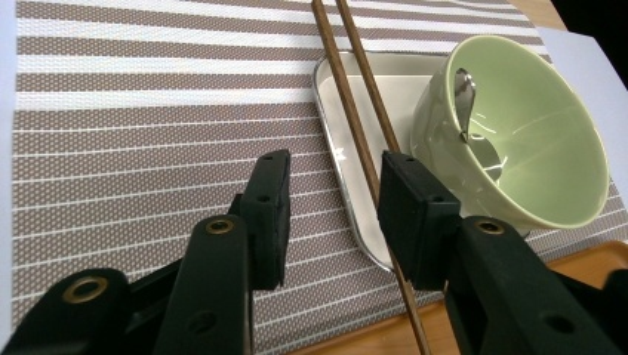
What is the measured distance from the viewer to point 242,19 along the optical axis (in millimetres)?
221

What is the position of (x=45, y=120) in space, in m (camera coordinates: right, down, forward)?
(-0.129, -0.027, 0.153)

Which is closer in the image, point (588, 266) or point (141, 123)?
point (141, 123)

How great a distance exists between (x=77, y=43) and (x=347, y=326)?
0.211 m

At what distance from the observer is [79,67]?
0.169m

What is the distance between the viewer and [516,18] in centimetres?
34.6

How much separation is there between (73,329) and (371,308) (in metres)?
0.158

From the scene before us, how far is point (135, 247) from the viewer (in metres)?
0.148

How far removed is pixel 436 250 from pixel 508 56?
0.185 metres

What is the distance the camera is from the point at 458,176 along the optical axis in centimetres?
17.1

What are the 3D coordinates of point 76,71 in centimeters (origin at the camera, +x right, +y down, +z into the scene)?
(-12.5, -5.6, 16.8)

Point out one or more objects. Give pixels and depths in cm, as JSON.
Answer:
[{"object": "green bowl", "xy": [519, 141], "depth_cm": 23.5}, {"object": "chopsticks", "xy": [353, 119], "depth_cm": 19.5}, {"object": "striped mat", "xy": [148, 111], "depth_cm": 17.4}]

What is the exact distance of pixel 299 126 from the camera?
20.8 centimetres

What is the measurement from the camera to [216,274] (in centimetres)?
6.1

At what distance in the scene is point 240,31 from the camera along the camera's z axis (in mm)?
218

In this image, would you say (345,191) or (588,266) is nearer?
(345,191)

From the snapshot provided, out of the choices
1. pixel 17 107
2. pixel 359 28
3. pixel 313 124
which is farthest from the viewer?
pixel 359 28

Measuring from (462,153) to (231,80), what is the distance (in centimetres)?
14.1
